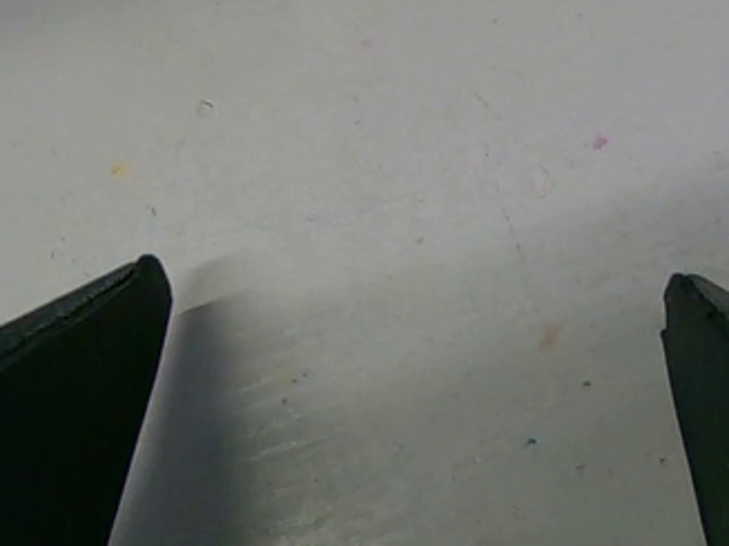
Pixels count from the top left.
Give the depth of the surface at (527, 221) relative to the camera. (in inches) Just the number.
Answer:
6.4
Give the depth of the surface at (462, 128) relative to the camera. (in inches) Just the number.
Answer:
6.9
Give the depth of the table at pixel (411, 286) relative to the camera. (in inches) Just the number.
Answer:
6.4
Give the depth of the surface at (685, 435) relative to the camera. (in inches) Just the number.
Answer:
5.3
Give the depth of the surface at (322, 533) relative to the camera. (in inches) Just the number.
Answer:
5.8
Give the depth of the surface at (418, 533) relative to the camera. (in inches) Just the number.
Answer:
5.7
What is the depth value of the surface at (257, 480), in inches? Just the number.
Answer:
6.0
